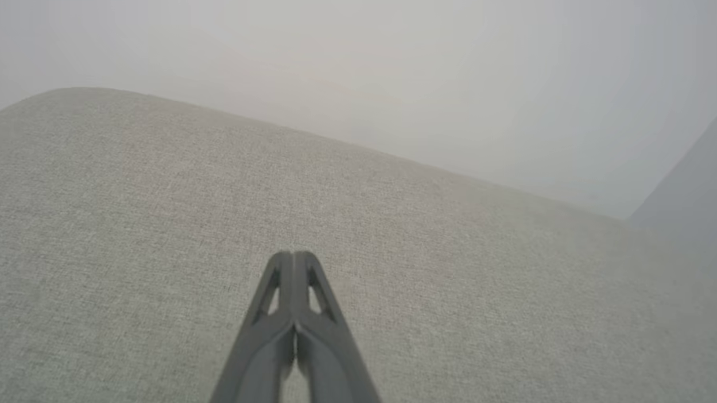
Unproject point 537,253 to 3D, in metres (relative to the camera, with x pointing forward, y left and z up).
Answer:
(0.373, -0.156, -0.046)

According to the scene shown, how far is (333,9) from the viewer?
1.911 feet

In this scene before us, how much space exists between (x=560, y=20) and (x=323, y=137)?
0.42 meters

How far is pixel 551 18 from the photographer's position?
2.023ft

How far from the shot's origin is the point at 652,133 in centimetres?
74.3

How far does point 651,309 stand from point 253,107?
0.57 meters

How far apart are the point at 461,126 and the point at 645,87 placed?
0.967ft

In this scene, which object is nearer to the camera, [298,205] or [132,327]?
[132,327]

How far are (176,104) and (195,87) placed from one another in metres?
0.21

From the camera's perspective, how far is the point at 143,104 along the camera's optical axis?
1.341ft

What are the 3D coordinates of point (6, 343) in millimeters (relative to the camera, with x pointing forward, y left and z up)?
(161, 166, -68)

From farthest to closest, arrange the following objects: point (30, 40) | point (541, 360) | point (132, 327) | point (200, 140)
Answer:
point (30, 40) > point (200, 140) > point (541, 360) > point (132, 327)

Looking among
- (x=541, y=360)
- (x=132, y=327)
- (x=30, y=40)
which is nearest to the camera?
(x=132, y=327)

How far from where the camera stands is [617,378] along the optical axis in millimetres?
276

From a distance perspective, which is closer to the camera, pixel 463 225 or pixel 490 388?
pixel 490 388

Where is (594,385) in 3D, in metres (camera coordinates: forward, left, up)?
(0.265, -0.147, -0.115)

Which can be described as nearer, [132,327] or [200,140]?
[132,327]

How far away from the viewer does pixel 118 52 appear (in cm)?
58.3

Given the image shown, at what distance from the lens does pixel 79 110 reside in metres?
0.36

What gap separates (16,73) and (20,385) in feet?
2.25

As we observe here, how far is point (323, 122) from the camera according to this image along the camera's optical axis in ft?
2.23

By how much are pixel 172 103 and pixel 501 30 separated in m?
0.49

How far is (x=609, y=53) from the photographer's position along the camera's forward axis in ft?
2.15
